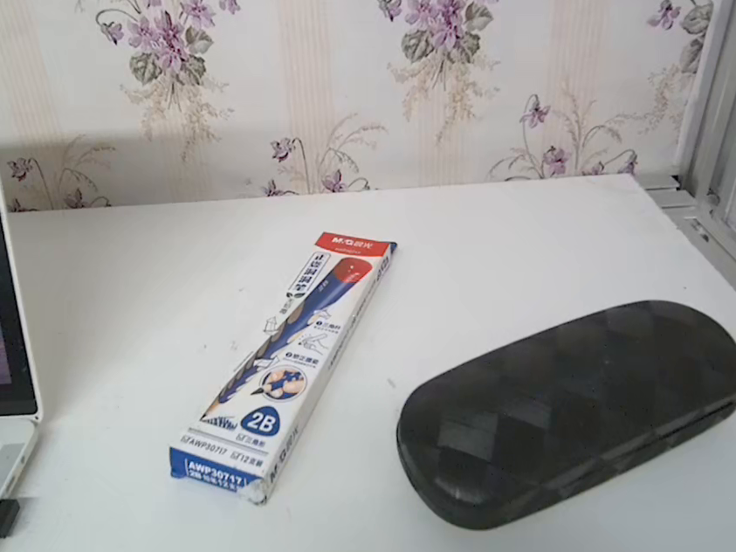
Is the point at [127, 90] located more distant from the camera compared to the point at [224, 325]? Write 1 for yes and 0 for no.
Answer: 1
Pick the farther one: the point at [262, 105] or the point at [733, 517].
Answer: point at [262, 105]
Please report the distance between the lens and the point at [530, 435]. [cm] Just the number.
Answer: 23.0
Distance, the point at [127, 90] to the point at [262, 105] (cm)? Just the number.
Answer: 10.9
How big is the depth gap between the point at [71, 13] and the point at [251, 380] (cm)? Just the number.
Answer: 15.0
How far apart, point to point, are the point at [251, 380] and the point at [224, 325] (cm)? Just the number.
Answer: 6.7
